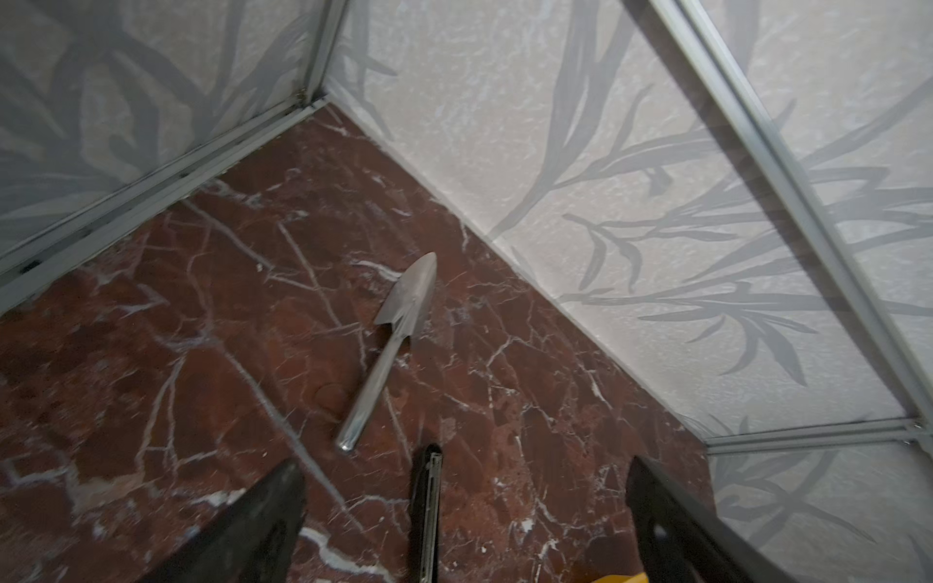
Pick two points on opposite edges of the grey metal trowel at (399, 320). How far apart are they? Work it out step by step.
Real size ≈ 27.5 cm
Edge pixels: (339, 430), (436, 255)
Size in pixels = √((436 − 339)² + (430 − 255)²) = 200 px
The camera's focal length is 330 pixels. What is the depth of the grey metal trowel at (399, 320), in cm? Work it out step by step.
Distance from the camera = focal length × real size ÷ size in pixels = 330 × 27.5 ÷ 200 = 45.4 cm
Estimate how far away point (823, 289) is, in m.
0.534
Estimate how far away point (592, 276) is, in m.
0.656
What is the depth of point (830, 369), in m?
0.631
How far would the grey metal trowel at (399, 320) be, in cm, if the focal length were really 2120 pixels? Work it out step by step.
Distance from the camera = focal length × real size ÷ size in pixels = 2120 × 27.5 ÷ 200 = 291.5 cm
